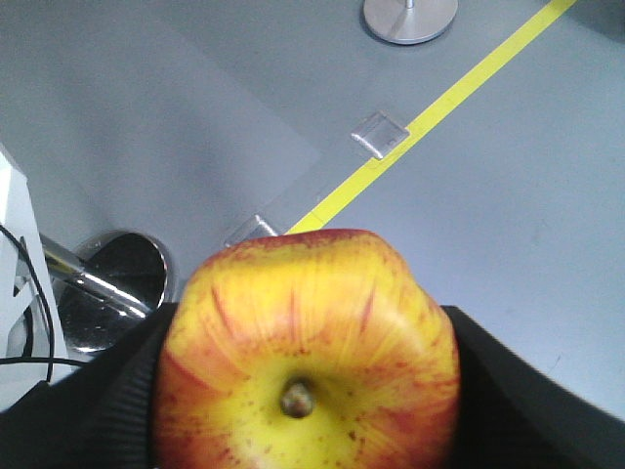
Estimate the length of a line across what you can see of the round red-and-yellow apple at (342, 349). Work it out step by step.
Physical size ≈ 6.1 cm
Endpoints: (162, 349), (456, 349)
Size in the image = 456 - 162 = 294 px
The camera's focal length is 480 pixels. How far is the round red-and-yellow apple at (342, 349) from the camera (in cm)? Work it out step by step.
Depth = focal length * physical size / size in the image = 480 * 6.1 / 294 = 10.0 cm
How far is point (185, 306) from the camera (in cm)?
10.2
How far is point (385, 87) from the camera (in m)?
1.374
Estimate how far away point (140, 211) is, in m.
1.300
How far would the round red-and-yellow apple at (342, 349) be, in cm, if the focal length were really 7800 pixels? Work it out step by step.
Depth = focal length * physical size / size in the image = 7800 * 6.1 / 294 = 161.8 cm
